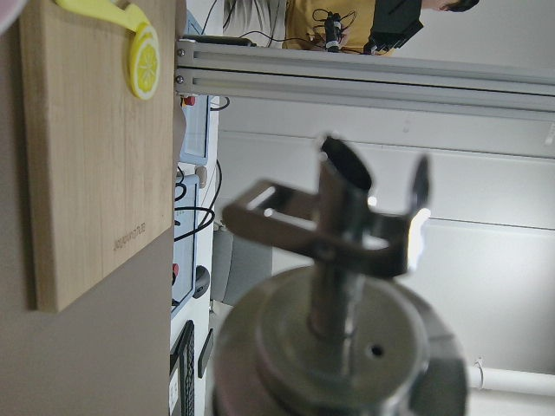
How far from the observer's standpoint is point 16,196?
26.0cm

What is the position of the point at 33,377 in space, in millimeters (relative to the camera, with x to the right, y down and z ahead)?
(-181, 126, 294)

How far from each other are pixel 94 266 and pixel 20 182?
3.91 inches

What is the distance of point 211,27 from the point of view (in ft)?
3.48

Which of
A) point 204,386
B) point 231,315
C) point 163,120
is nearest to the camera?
point 231,315

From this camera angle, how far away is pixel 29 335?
11.22 inches

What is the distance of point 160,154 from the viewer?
46.0cm

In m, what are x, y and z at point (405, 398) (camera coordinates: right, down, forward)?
(0.050, 0.076, 0.159)

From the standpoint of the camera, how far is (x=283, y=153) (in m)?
2.47

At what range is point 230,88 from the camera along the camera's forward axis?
0.52 m

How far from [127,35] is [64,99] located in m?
0.11

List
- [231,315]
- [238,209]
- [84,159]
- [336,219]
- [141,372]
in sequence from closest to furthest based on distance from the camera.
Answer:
[336,219] < [238,209] < [231,315] < [84,159] < [141,372]

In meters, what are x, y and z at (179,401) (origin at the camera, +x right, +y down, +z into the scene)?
(-0.211, 0.413, 0.848)

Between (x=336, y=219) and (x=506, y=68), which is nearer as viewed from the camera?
(x=336, y=219)

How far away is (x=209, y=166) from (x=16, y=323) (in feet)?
3.03

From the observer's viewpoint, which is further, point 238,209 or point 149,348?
point 149,348

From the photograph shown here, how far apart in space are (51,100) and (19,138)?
1.25 inches

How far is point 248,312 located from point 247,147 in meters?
2.33

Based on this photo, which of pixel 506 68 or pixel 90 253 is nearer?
pixel 90 253

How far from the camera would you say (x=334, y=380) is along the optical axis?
161 mm

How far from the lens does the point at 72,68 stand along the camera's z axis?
0.916ft

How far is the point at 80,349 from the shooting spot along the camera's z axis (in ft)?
1.17

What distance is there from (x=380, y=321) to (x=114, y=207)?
0.884 feet
